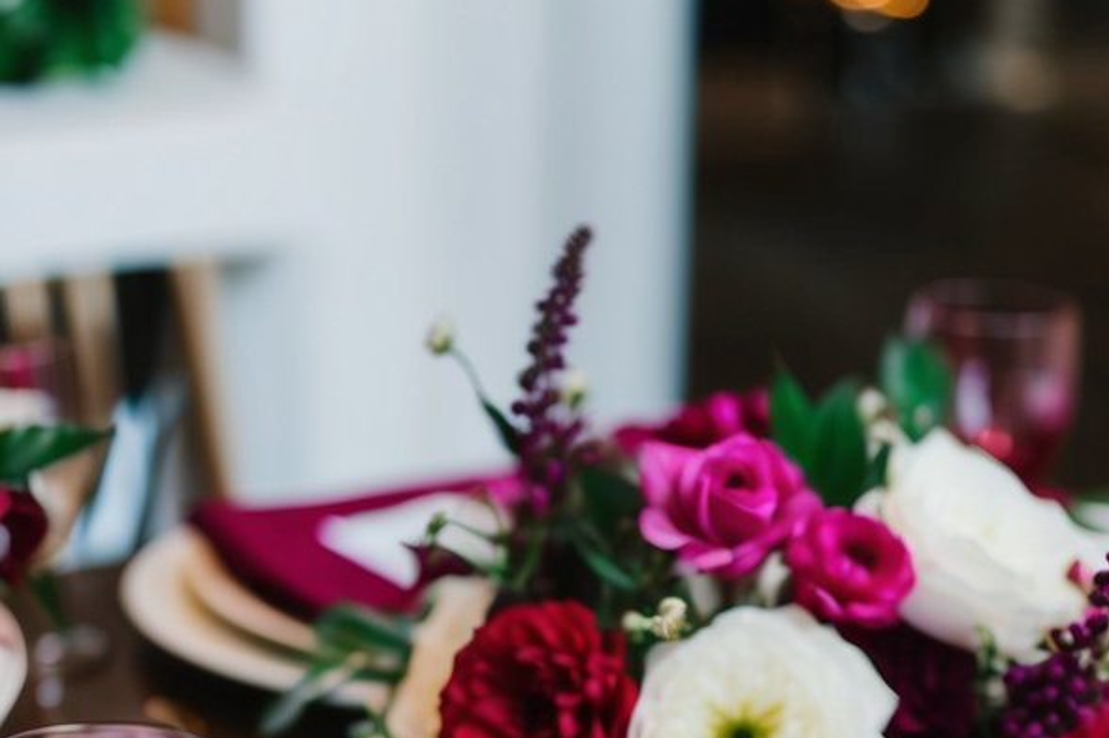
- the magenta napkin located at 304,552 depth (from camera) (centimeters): 193.7
